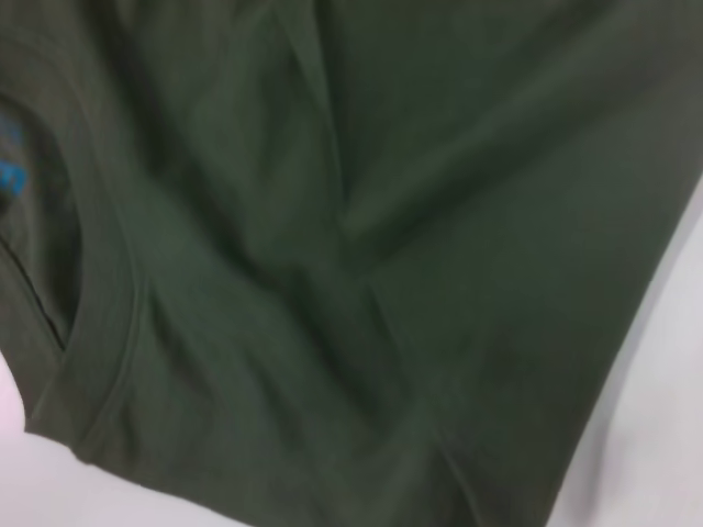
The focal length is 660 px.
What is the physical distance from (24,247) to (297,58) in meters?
0.13

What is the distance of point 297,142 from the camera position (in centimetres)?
23.0

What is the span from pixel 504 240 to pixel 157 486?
0.491 ft

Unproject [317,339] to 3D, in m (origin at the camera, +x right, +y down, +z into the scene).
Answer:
(-0.014, 0.025, 0.227)

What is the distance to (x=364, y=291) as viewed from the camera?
225 millimetres

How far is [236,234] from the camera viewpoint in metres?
0.23

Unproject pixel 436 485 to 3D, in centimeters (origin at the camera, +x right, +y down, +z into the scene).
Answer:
(2.5, 7.1, 21.5)

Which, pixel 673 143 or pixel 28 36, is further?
pixel 28 36

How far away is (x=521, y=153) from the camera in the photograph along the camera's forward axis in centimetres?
21.3

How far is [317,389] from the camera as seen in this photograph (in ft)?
0.74

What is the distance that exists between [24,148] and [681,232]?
0.23 meters

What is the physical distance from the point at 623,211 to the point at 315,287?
102 mm

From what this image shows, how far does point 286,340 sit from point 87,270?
8.5 cm

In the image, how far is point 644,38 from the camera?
0.658 feet

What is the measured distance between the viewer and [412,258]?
22.2cm

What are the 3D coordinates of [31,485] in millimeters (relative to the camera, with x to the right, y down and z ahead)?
(-124, 83, 254)

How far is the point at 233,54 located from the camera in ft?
0.77

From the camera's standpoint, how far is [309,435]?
0.23 metres

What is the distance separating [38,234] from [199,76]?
8.6 centimetres
